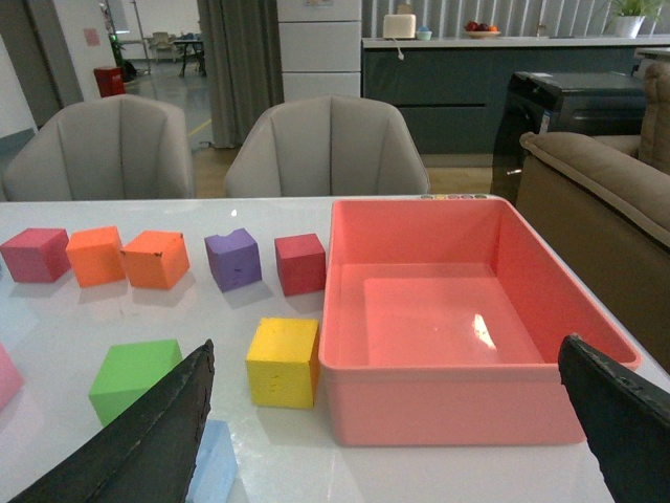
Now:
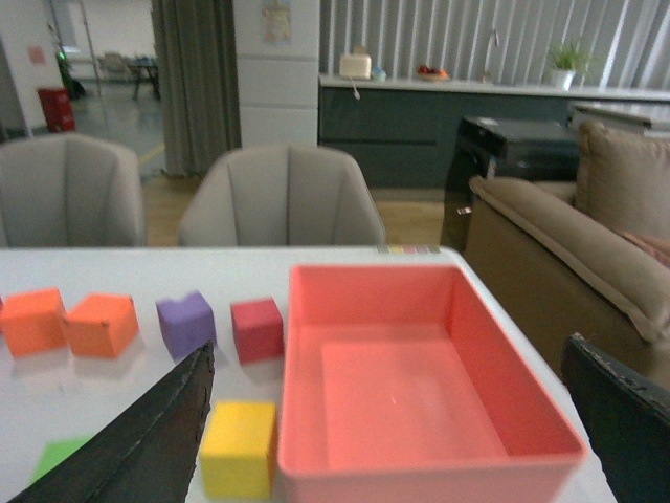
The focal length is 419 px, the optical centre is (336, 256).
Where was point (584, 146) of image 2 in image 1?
[651, 91]
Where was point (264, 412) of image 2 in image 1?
[306, 327]
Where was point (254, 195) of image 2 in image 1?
[297, 148]
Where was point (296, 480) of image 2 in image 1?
[337, 372]
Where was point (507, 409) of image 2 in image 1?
[553, 332]
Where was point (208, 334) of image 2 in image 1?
[254, 268]
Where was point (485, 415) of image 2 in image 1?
[530, 342]
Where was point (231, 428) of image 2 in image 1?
[275, 337]
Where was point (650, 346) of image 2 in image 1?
out of view
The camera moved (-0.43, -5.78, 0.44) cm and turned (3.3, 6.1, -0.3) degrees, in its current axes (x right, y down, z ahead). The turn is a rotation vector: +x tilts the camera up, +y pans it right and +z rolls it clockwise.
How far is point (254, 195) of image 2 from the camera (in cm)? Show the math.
Same point in image 1: (297, 148)
Lens distortion: small
With the camera's turn undone = (297, 148) rotated by (-3.3, -6.1, 0.3) degrees = (253, 172)
Parallax in y = 172 − 195 = -23 px
Pixels from centre = 172 − 256 = -84 px
Depth = (focal length × move down − pixels from centre × move ahead) / parallax = (419 × (-5.78) − (-84) × 0.44) / (-23) = (-2421.82 − (-36.96)) / (-23) = -2384.86 / (-23) = 103.7 cm
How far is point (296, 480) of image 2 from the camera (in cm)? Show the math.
Same point in image 1: (337, 372)
Lens distortion: small
With the camera's turn undone = (337, 372) rotated by (-3.3, -6.1, 0.3) degrees = (291, 399)
Parallax in y = 399 − 480 = -81 px
Pixels from centre = 399 − 256 = 143 px
Depth = (focal length × move down − pixels from centre × move ahead) / parallax = (419 × (-5.78) − 143 × 0.44) / (-81) = (-2421.82 − 62.92) / (-81) = -2484.74 / (-81) = 30.7 cm
